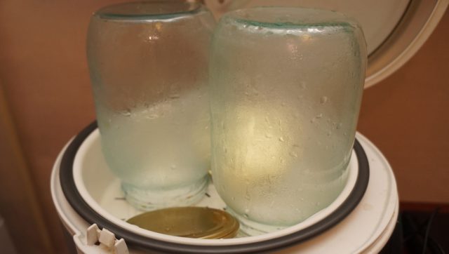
Along the camera's viewing axis, the glass mason jar at 283,110 is 36.0 cm out.
Comparing the real dimensions of the glass mason jar at 283,110 and the gold metal jar lid at 189,223, the bigger is the glass mason jar.
The real width of the glass mason jar at 283,110 is roughly 10.2 cm.
Measured from the camera, the gold metal jar lid at 189,223 is 40.0 cm away.
